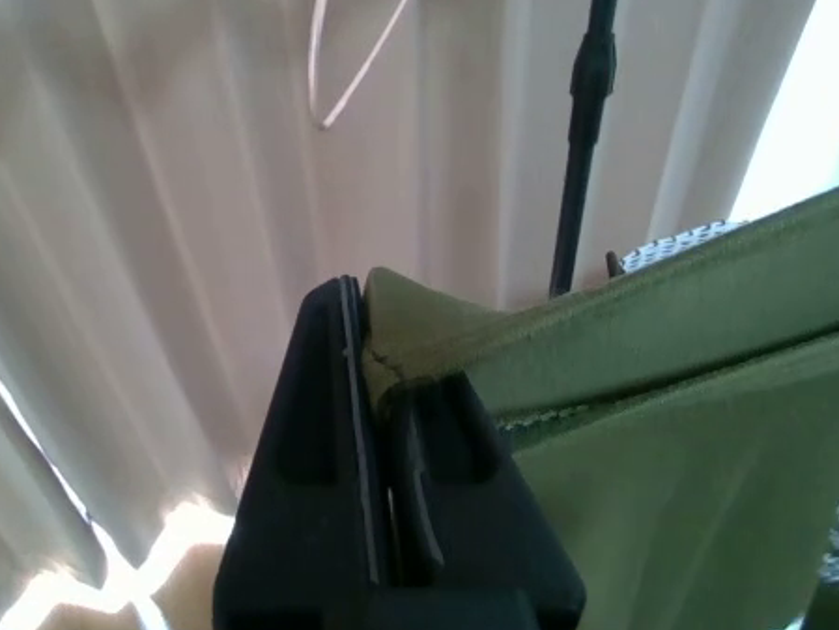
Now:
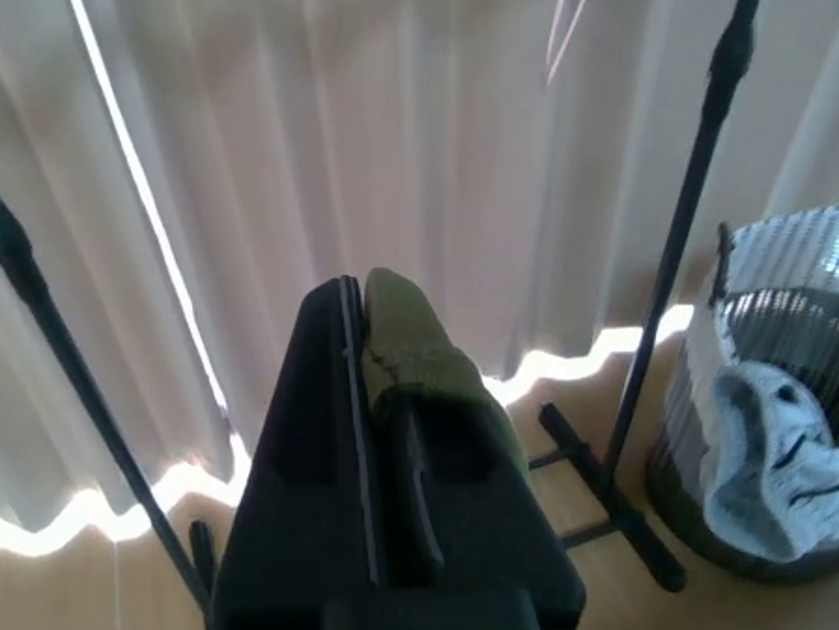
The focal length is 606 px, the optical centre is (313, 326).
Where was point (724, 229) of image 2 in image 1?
[611, 257]
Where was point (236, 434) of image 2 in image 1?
[103, 533]
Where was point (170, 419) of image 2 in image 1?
[18, 528]
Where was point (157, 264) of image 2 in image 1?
out of view
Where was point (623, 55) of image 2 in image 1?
[484, 77]
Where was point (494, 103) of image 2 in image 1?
[347, 137]
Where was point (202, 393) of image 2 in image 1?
[48, 496]
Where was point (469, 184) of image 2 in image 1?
[333, 228]
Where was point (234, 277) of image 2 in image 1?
[62, 359]
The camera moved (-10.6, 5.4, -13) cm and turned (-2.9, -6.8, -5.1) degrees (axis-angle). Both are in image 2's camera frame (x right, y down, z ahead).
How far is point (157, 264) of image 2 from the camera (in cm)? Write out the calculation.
In image 1: out of view, so can't triangulate
Depth by eye ≈ 88.6 cm
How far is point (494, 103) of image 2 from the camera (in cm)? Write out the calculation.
In image 1: (347, 137)
Lens distortion: small
Without the rotation = (347, 137) rotated by (2.9, 6.8, 5.1) degrees = (440, 107)
Parallax in x = 440 - 494 = -54 px
Pixels from centre = 440 - 313 = 127 px
Depth = (focal length * move right - pixels from centre * move ahead) / parallax = (606 * (-10.6) - 127 * (-13)) / (-54) = (-6423.6 - (-1651)) / (-54) = -4772.6 / (-54) = 88.4 cm
